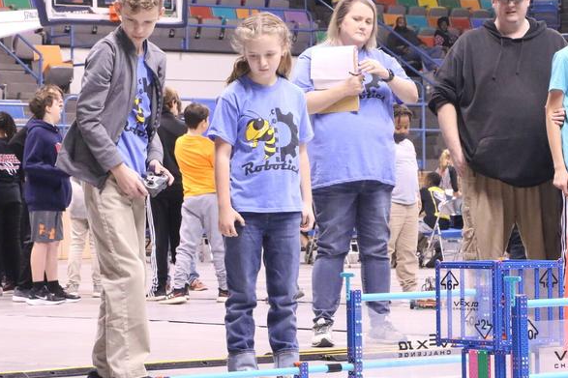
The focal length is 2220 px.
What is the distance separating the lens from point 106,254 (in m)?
8.54

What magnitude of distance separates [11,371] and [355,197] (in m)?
1.89

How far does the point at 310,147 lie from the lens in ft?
35.3

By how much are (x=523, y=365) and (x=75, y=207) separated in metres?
12.9

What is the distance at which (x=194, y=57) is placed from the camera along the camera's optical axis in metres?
35.4

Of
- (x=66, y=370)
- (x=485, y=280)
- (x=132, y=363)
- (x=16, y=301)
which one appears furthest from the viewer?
(x=16, y=301)

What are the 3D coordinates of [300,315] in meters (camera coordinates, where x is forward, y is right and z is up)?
(15.30, 0.11, -0.87)

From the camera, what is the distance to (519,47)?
34.4 feet

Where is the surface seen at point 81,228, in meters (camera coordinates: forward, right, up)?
(18.72, -1.70, -0.33)

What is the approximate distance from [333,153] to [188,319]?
448cm

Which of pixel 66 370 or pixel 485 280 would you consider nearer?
pixel 485 280

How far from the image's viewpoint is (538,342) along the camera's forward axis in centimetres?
683

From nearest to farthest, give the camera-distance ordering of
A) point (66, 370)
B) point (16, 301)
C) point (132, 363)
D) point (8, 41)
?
point (132, 363) → point (66, 370) → point (16, 301) → point (8, 41)

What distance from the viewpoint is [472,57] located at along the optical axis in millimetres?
10449

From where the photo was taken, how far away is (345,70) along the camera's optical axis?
34.3ft

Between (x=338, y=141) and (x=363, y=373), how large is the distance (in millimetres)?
3461

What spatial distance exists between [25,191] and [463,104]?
7.29 meters

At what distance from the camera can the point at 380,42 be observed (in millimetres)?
37457

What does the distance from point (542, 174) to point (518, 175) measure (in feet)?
0.56

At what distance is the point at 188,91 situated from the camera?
35.0 meters

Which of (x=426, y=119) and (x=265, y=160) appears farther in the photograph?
(x=426, y=119)

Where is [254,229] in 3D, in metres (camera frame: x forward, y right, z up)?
(8.95, -0.12, -0.16)

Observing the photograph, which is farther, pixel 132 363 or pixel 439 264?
pixel 132 363
